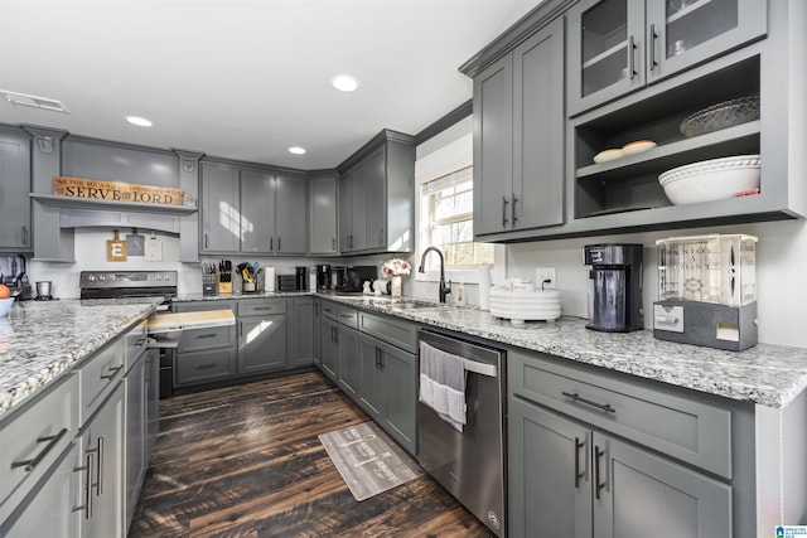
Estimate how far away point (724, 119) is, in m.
1.167
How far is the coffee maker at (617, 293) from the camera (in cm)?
142.9
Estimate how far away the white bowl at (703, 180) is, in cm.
110.4
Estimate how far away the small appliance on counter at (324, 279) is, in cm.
440.2
